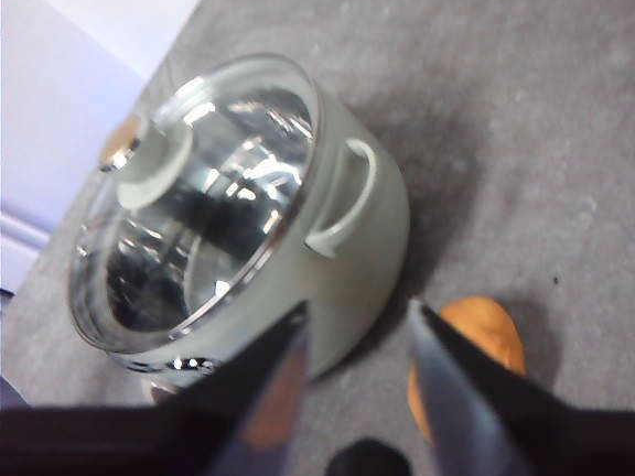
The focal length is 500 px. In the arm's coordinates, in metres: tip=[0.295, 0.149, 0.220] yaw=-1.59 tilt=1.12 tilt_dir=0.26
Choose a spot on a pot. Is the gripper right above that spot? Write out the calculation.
Pot: at (248, 202)
Where the gripper would land: (546, 470)
Error right in the picture ≈ -0.203 m
Error up in the picture ≈ 0.233 m
Picture right, in the arm's axes = (cos(yaw), sin(yaw)) = (cos(-1.59), sin(-1.59)) = (-0.019, -1.000)
Picture up, in the arm's axes = (-sin(yaw), cos(yaw)) = (1.000, -0.019)
Move = error right · picture right + error up · picture up = -0.203 · (-0.019, -1.000) + 0.233 · (1.000, -0.019) = (0.237, 0.199) m
Target = tip + move = (0.295, 0.149) + (0.237, 0.199) = (0.532, 0.348) m
Length of the move = √(0.237² + 0.199²) = 0.309 m
Lined up (within 0.02 m)? 0.309 ≥ 0.02, so no
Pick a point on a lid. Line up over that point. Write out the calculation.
Lid: at (194, 204)
Where the gripper would land: (546, 470)
Error right in the picture ≈ -0.243 m
Error up in the picture ≈ 0.228 m
Picture right, in the arm's axes = (cos(yaw), sin(yaw)) = (cos(-1.59), sin(-1.59)) = (-0.019, -1.000)
Picture up, in the arm's axes = (-sin(yaw), cos(yaw)) = (1.000, -0.019)
Move = error right · picture right + error up · picture up = -0.243 · (-0.019, -1.000) + 0.228 · (1.000, -0.019) = (0.233, 0.239) m
Target = tip + move = (0.295, 0.149) + (0.233, 0.239) = (0.528, 0.388) m
Length of the move = √(0.233² + 0.239²) = 0.334 m
Lined up to begin with (within 0.02 m)? 0.334 ≥ 0.02, so no
